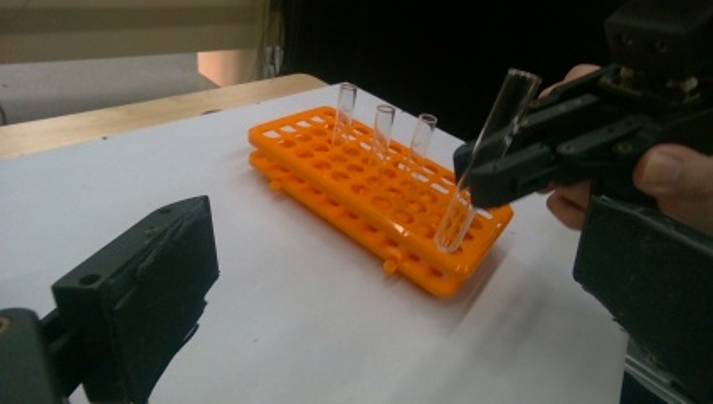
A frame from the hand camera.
Compute the depth of the spot at pixel [562, 216] in camera coordinates. I need it in cm.
That's 24.5 cm.
Check which of the spot at pixel [273, 256] and the spot at pixel [31, 69] is farther from the camera.
The spot at pixel [31, 69] is more distant.
the camera and the spot at pixel [523, 345] less than 10 cm apart? Answer yes or no.
no
Q: distance between the spot at pixel [523, 345] and the spot at pixel [5, 167] (cm)?
Close to 45.8 cm.
